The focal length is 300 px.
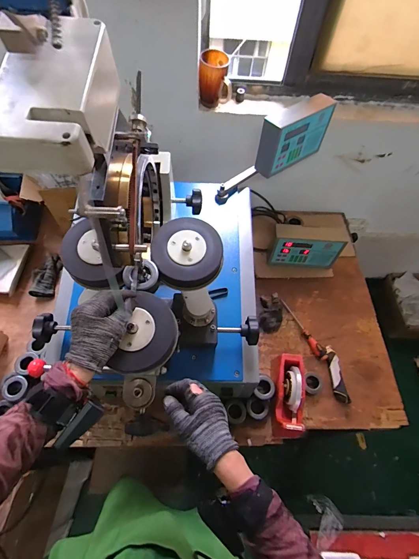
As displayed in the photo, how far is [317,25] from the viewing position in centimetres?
77.0

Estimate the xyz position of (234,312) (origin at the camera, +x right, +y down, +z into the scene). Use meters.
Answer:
(0.062, 0.081, 0.742)

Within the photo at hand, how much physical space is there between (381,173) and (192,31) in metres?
0.750

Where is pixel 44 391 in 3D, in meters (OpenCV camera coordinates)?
(-0.203, 0.138, 0.370)

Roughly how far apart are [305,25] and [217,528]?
1063mm

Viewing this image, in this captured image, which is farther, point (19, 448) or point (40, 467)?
point (40, 467)

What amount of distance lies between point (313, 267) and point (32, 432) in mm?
921

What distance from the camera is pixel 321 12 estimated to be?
0.747 metres

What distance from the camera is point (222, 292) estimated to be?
0.754 metres

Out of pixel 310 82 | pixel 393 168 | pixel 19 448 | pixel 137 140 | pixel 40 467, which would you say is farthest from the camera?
pixel 393 168

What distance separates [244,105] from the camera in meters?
0.887

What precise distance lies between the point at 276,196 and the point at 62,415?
0.937 meters

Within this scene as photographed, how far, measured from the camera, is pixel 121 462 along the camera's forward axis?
4.248ft

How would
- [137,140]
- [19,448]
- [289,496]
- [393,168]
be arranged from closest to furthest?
[19,448] → [137,140] → [393,168] → [289,496]

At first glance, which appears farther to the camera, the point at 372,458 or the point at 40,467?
the point at 372,458

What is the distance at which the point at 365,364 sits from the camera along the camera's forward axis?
895 millimetres

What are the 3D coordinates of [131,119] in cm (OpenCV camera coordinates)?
(-11.7, -23.9, 45.0)

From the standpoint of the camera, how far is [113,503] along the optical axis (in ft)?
2.162

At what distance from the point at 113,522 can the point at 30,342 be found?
51.4cm

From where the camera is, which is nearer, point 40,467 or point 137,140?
point 137,140

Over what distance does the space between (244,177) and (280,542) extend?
0.792m

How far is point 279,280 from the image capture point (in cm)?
103.2

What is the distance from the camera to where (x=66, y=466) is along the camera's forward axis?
934 mm
